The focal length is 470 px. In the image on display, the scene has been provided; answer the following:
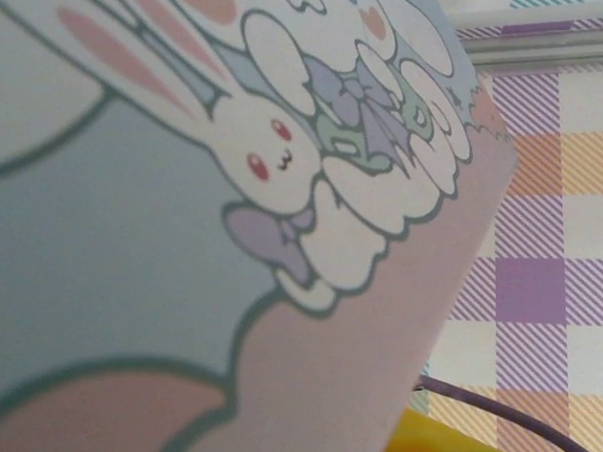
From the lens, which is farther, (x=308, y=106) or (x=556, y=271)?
(x=556, y=271)

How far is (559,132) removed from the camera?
0.672 meters

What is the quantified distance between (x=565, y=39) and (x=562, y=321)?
0.388m

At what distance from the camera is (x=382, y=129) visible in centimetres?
8.3

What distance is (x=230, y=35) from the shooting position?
6.7 cm

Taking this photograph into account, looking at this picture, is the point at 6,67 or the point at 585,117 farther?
the point at 585,117

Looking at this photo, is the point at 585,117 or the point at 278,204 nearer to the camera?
the point at 278,204

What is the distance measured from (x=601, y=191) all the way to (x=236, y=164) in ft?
2.372

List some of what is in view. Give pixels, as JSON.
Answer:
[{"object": "purple cable", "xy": [547, 430]}]

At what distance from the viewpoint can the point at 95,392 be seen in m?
0.041

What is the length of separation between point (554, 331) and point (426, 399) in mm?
195

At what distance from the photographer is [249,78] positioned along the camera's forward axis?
6.6 centimetres

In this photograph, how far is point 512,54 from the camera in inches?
26.42

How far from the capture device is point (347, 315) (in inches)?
2.44

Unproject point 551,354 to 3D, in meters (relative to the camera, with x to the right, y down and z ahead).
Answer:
(0.335, 0.172, 0.625)

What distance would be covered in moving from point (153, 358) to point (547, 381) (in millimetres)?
698

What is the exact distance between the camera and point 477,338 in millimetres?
648

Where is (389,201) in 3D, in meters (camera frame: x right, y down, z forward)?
(0.014, -0.004, 0.077)
